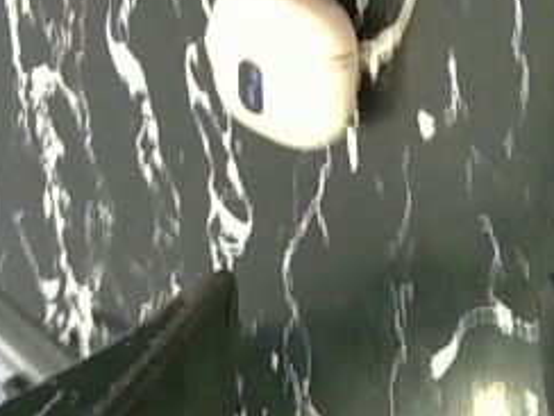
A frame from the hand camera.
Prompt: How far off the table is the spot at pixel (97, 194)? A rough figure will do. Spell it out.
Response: Zero centimetres.

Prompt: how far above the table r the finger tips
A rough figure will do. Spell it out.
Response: Eight centimetres.

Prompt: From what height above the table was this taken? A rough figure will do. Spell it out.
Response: Eighteen centimetres.

